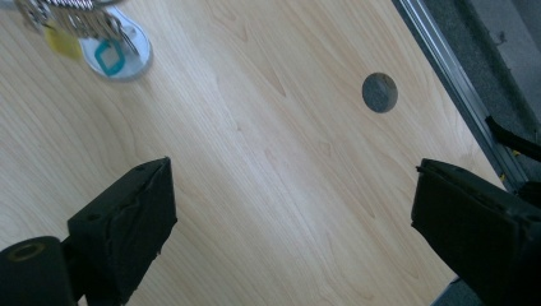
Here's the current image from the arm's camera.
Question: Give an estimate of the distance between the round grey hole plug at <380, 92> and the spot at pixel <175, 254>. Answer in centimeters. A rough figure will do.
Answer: Approximately 30 centimeters

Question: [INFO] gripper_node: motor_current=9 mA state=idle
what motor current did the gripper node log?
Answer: The gripper node logged a motor current of 9 mA.

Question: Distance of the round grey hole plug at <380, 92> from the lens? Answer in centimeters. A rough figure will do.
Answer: Approximately 34 centimeters

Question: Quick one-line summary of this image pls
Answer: A black two-finger gripper is open over a mostly bare light wood table, with a shiny metallic item in the top left corner.

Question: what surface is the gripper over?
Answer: A light wood-grain tabletop

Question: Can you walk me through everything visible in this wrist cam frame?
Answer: The camera looks down at a light wood-grain surface with two black gripper fingers coming in from the left and right edges. A metallic object on a round light-coloured base, with yellow and teal parts, sits at the upper left, and there's a dark round spot towards the right. Past the edge of the surface on the right there's a metal rail and dark grey material.

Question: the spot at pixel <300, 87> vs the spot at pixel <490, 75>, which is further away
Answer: The spot at pixel <490, 75>

